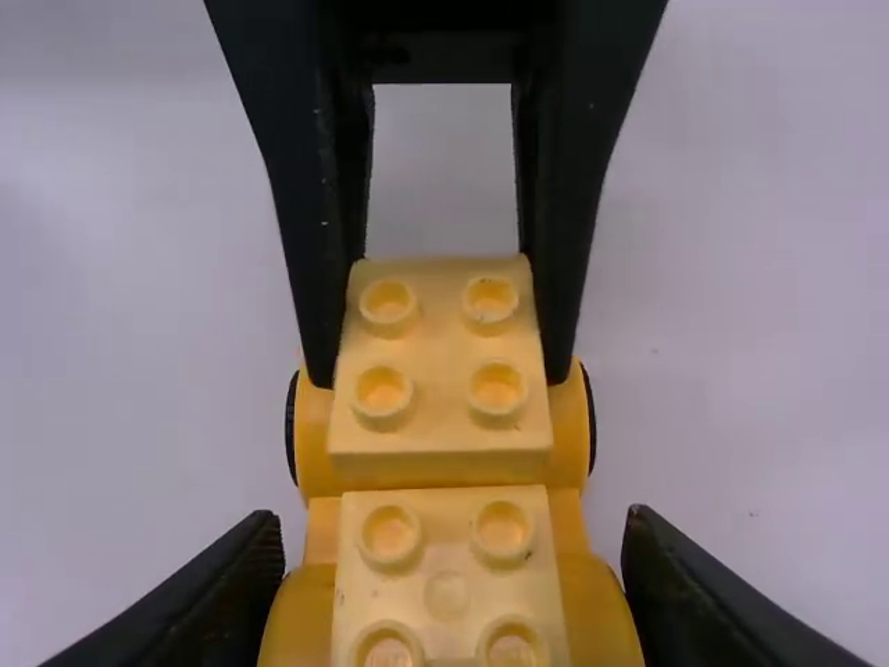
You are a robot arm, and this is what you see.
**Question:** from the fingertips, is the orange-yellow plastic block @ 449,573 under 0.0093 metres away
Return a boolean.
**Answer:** false

